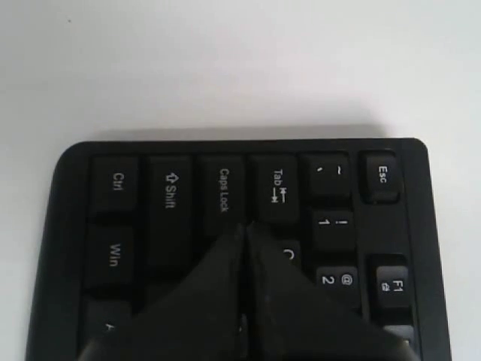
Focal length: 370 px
(1) Relative to my fingertips, how far to the side is the key at <276, 199>?
Solution: right: 1 cm
(2) In this image, how far are the gripper's fingertips from the keyboard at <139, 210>?
Solution: approximately 4 cm
(3) How far does the hand need to go straight ahead to be even with the key at <276, 199>?
Solution: approximately 2 cm
